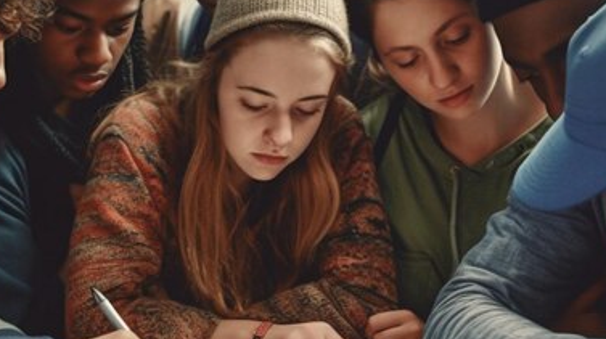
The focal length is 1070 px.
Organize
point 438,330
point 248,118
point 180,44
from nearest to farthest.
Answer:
point 438,330
point 248,118
point 180,44

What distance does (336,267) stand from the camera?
1.36 metres

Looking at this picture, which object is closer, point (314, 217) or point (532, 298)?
point (532, 298)

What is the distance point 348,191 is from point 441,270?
0.16 metres

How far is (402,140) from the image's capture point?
150cm

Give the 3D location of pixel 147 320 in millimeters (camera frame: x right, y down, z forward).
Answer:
(-183, 178, 1250)

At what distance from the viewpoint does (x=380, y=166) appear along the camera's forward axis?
148 centimetres

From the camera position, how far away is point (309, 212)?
55.0 inches

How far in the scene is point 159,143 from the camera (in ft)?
4.51

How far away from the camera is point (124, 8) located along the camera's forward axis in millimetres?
1427

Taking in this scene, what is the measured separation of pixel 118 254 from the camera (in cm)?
126

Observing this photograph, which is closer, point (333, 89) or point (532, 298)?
point (532, 298)

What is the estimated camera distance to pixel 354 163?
144cm

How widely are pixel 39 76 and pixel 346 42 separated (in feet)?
1.38

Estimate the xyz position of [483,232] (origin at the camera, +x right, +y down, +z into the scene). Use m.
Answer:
(0.23, 0.08, 1.40)

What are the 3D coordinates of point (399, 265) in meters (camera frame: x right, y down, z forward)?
(0.13, 0.13, 1.42)

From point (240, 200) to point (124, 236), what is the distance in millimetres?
192

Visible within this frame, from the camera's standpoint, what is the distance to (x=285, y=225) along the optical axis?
142cm

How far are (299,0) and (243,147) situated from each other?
199mm

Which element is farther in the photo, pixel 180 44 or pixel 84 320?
pixel 180 44

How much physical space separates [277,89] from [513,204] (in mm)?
330

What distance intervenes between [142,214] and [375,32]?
0.40 m

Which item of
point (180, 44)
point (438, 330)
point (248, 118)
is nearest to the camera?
point (438, 330)
